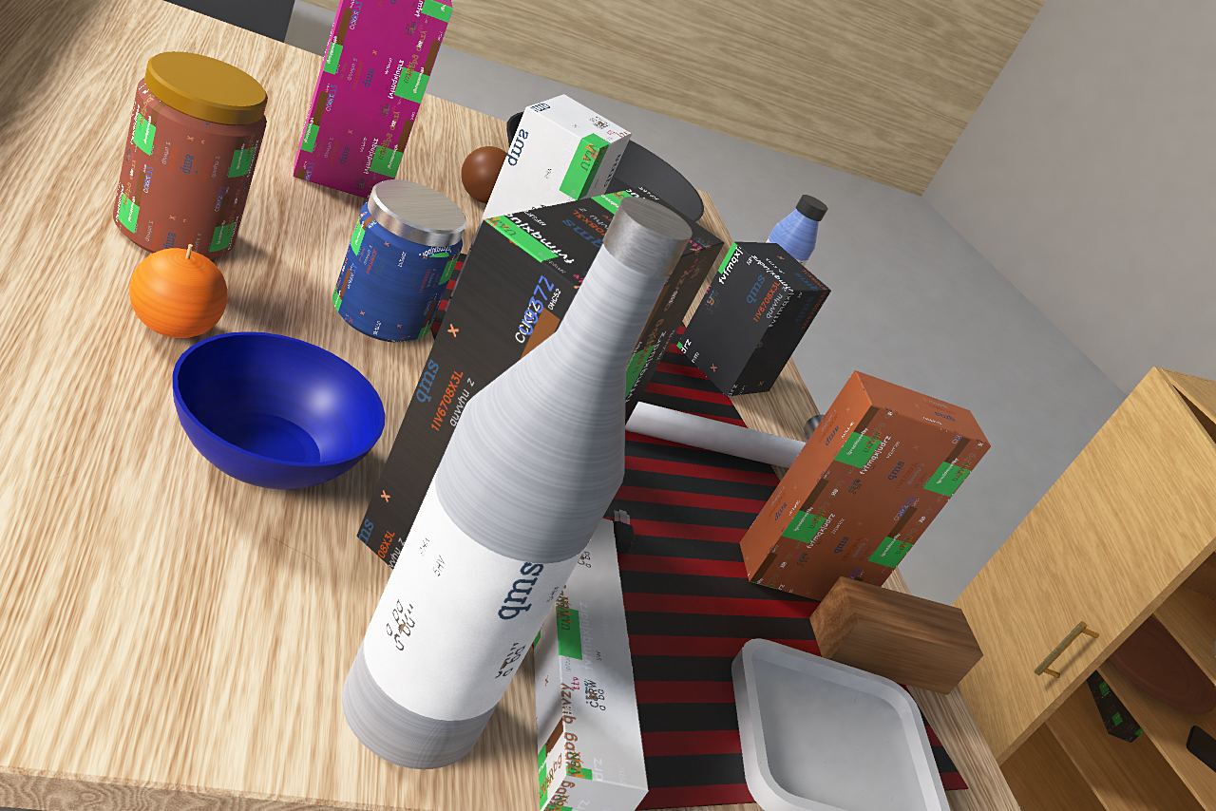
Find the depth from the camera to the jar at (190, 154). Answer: ~73.3 centimeters
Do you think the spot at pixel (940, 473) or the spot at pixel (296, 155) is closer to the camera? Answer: the spot at pixel (940, 473)
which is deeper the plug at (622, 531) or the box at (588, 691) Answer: the plug
